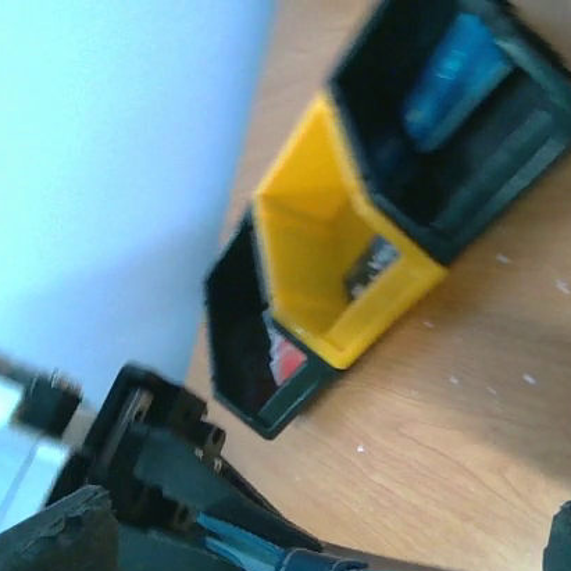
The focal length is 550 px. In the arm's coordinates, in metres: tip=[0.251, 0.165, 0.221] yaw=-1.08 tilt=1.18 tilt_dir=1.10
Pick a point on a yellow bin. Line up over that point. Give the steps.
Yellow bin: at (318, 222)
Where the gripper would land: right of the picture
Offset right in the picture: about -0.280 m
Offset up in the picture: about 0.272 m
Picture right, in the arm's axes = (cos(yaw), sin(yaw)) = (cos(-1.08), sin(-1.08)) = (0.471, -0.882)
Picture up, in the arm's axes = (-sin(yaw), cos(yaw)) = (0.882, 0.471)
Move = offset right * picture right + offset up * picture up = -0.280 * (0.471, -0.882) + 0.272 * (0.882, 0.471) = (0.108, 0.375) m
New position = tip + move = (0.251, 0.165) + (0.108, 0.375) = (0.359, 0.540) m
Distance to move = sqrt(0.108^2 + 0.375^2) = 0.390 m
Lined up already (within 0.02 m)? 0.390 >= 0.02, so no
